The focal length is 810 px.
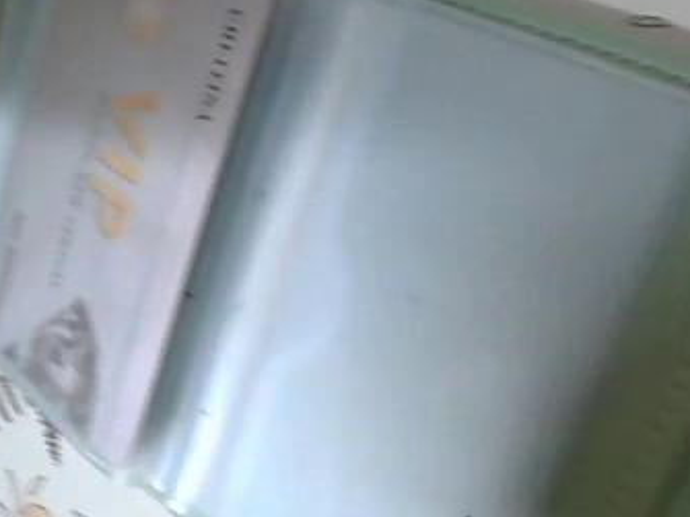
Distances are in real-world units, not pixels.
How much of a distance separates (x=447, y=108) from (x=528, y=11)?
0.057 feet

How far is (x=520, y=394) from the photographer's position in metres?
0.109

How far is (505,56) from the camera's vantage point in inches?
4.25

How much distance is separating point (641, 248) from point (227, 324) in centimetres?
6.8

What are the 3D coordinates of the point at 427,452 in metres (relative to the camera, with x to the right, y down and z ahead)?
(0.012, 0.028, 0.118)

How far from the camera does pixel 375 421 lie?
0.403 ft

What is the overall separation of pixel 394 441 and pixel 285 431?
0.81 inches

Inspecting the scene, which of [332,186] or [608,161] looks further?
[332,186]

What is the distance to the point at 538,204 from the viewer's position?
0.351 ft

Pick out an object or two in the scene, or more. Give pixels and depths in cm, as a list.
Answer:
- pale credit card (130,186): 14.5 cm

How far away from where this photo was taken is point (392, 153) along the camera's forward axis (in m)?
0.119

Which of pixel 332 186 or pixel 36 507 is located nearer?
pixel 332 186

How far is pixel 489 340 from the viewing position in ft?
0.366

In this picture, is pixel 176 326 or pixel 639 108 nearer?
pixel 639 108

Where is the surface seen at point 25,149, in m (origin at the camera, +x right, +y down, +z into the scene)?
(-0.064, -0.022, 0.167)

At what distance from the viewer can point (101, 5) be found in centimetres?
15.1

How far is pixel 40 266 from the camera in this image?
0.530 feet
